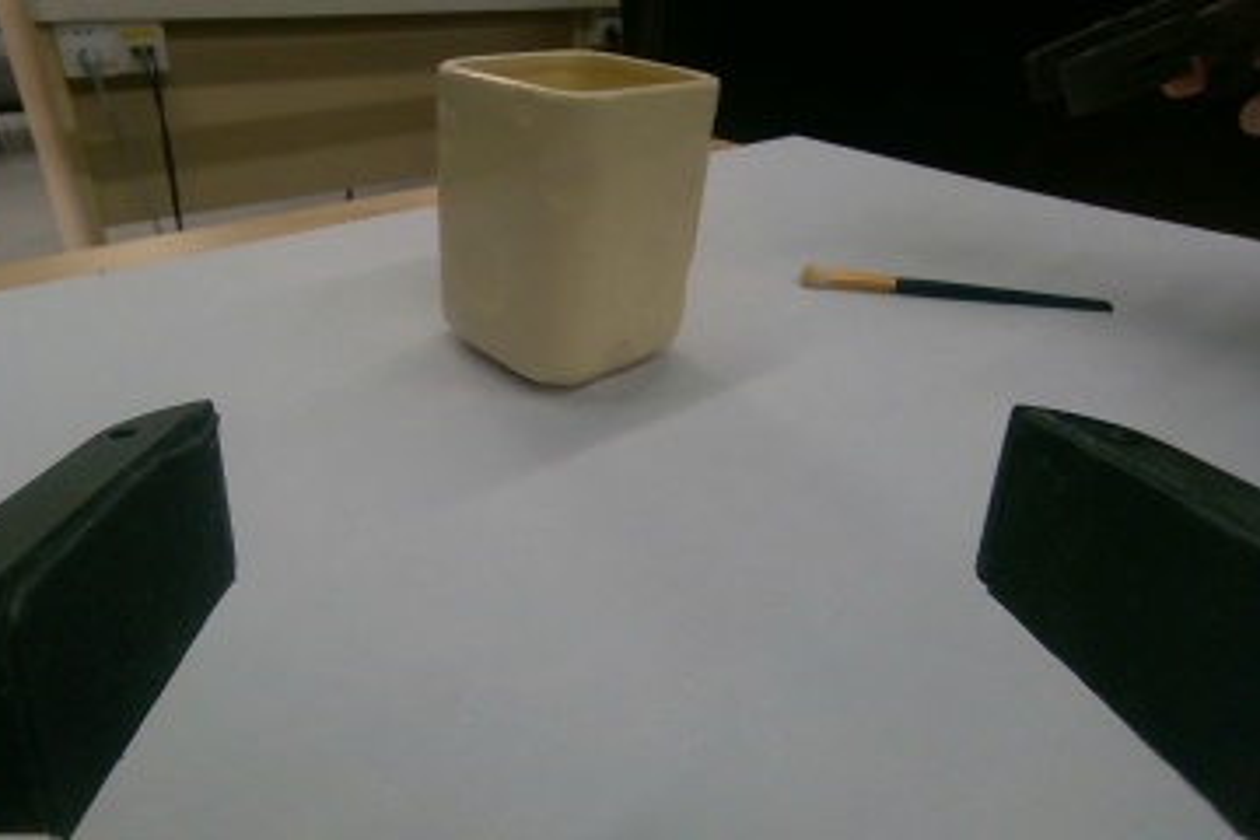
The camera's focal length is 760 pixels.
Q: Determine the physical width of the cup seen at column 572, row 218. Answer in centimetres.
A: That'd be about 9.9 cm.
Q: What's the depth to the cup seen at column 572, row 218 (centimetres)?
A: 25.6 cm from the camera.
